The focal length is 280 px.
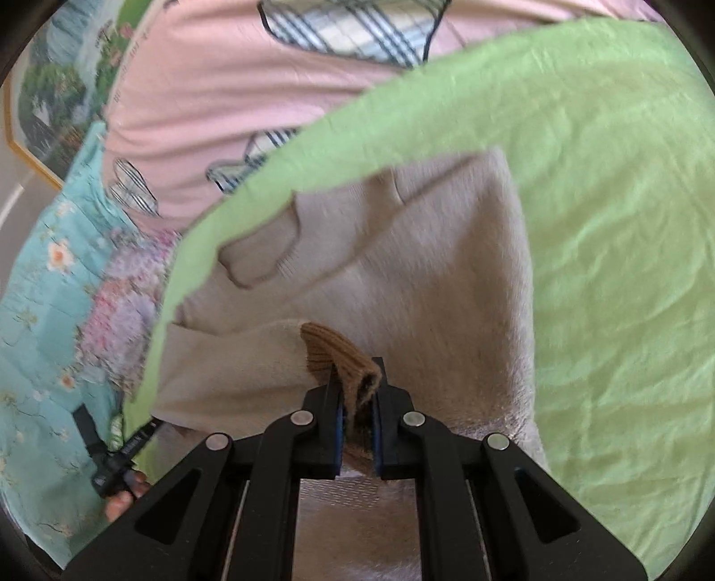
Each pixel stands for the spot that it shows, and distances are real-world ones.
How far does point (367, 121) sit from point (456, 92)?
0.098 meters

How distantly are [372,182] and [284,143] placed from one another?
203mm

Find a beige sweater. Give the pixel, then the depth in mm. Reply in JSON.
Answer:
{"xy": [429, 286], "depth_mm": 148}

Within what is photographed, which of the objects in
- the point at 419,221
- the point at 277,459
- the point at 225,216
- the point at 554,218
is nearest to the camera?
the point at 277,459

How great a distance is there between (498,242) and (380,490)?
0.474 ft

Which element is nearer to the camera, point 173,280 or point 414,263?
point 414,263

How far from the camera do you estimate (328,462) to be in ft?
0.215

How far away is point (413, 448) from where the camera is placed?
7.0 centimetres

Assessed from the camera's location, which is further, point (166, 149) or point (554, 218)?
point (166, 149)

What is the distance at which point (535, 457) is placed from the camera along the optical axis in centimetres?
7.7

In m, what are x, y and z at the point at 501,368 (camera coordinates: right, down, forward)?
(0.060, 0.030, 0.102)

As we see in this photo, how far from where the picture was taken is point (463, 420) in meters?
0.104

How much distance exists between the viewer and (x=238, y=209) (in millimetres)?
404

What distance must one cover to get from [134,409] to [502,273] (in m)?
0.701

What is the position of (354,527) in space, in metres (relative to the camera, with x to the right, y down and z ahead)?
(-0.002, 0.132, 0.120)

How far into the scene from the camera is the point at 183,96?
25.0 centimetres

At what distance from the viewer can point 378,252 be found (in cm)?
18.0

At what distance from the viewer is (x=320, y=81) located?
0.250 m
